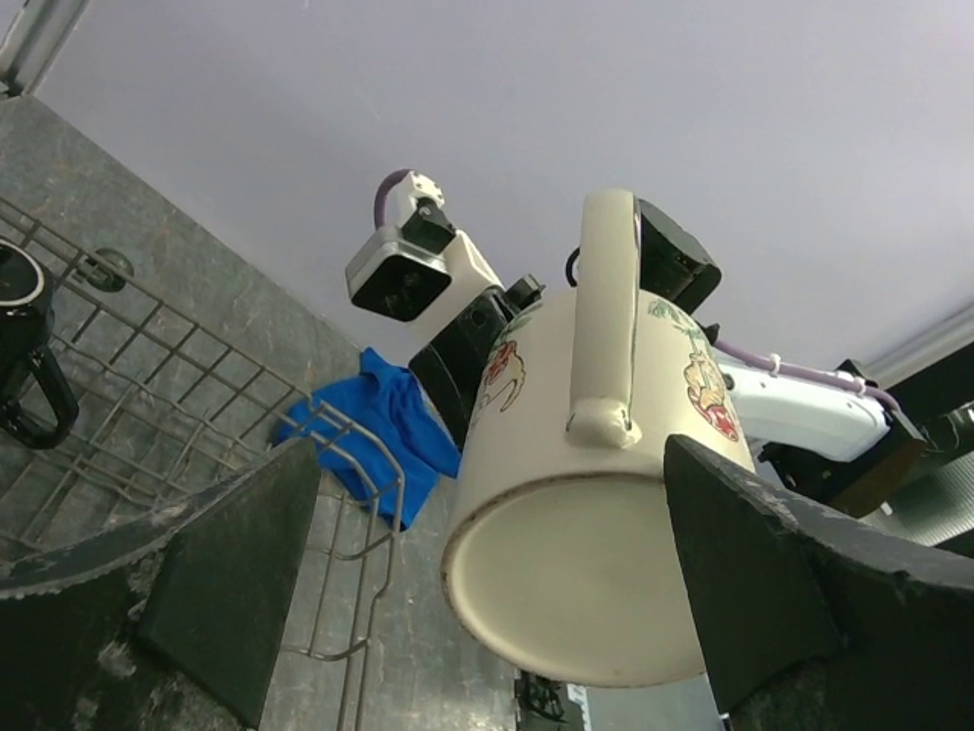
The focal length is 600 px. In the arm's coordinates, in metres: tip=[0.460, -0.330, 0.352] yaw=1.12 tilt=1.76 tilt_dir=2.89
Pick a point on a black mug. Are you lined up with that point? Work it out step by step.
Black mug: at (23, 343)
Going straight down, the gripper lands: below the image
Offset right in the image ≈ -0.131 m
Offset up in the image ≈ 0.165 m
Image right, in the arm's axes = (cos(yaw), sin(yaw)) = (cos(1.12), sin(1.12)) = (0.436, 0.900)
Image up, in the arm's axes = (-sin(yaw), cos(yaw)) = (-0.900, 0.436)
Move = offset right × image right + offset up × image up = -0.131 × (0.436, 0.900) + 0.165 × (-0.900, 0.436) = (-0.206, -0.046) m
New position = tip + move = (0.460, -0.330) + (-0.206, -0.046) = (0.254, -0.376) m
Distance to move = √((-0.206)² + (-0.046)²) = 0.211 m
Lined up (within 0.02 m)? 0.211 ≥ 0.02, so no
